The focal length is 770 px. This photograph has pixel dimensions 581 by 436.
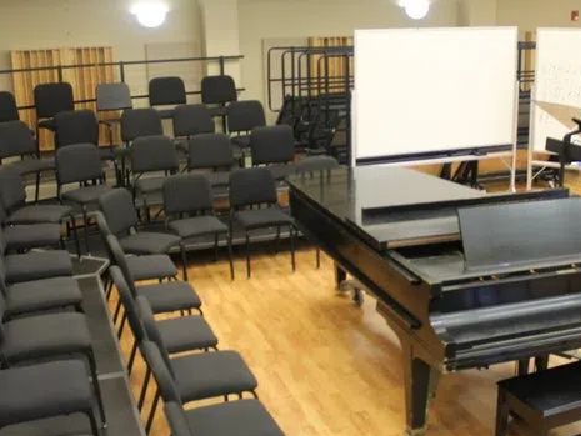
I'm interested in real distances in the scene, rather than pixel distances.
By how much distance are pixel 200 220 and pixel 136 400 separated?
1.94m

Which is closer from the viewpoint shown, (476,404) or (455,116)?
(476,404)

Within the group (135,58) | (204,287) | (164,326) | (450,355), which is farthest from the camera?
(135,58)

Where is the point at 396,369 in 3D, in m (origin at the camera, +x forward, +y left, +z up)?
(4.47, -0.62, -0.88)

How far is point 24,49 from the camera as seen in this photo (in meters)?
8.97

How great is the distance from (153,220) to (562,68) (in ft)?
12.6

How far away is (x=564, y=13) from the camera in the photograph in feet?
36.8

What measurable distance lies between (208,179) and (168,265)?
4.45 ft

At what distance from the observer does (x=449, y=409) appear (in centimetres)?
400

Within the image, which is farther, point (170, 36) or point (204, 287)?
point (170, 36)

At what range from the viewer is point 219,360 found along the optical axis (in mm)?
3532

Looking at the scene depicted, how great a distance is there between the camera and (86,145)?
637 centimetres

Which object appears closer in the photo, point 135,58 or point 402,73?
point 402,73

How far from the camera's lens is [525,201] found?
376 centimetres

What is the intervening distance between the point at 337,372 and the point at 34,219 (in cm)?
256

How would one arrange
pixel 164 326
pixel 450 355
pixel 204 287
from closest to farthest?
pixel 450 355
pixel 164 326
pixel 204 287

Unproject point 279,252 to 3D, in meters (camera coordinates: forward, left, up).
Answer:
(6.66, 0.10, -0.30)

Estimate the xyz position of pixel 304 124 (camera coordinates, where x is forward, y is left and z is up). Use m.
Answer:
(8.36, -0.15, 1.02)

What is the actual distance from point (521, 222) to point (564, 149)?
1411 millimetres

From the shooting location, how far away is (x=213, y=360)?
3.54 meters

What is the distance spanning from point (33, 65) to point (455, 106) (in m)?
5.14

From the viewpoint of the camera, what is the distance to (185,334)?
12.7 ft

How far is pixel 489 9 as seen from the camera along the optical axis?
10.0m
